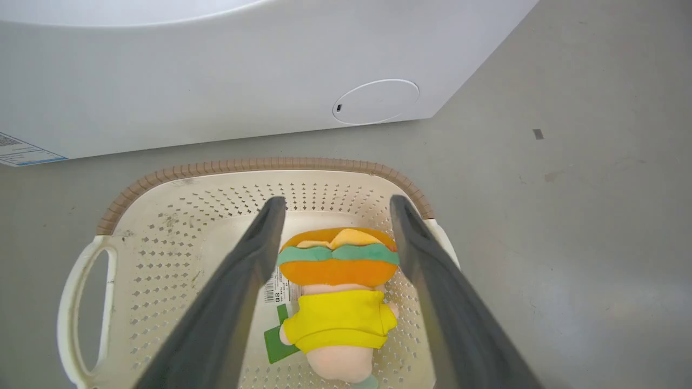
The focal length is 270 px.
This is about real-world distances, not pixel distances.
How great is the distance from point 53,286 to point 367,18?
1.648 feet

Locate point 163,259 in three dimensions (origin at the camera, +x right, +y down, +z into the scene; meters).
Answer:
(-0.203, 0.080, 0.296)

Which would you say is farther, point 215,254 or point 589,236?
point 589,236

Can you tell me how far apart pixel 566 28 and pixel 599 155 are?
0.300 m

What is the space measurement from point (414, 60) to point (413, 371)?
0.973ft

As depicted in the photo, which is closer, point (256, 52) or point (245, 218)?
point (256, 52)

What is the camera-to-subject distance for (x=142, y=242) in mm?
262

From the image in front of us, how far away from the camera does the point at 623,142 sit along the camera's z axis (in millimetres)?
489

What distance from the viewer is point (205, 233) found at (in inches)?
14.10

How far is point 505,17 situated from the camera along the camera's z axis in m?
0.221

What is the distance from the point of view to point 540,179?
0.448 m

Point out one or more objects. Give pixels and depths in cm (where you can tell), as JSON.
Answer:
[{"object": "toy", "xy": [338, 302], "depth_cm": 27.6}, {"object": "paper label", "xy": [277, 288], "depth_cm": 35.4}, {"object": "green tag", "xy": [278, 341]}]

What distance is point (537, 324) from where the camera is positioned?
1.251 feet

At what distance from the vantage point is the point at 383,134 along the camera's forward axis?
435mm

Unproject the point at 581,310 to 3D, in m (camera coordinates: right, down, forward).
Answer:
(0.370, 0.189, 0.392)

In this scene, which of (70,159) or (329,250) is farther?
(70,159)

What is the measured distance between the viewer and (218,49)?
0.689 ft

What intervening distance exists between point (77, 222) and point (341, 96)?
0.404 m
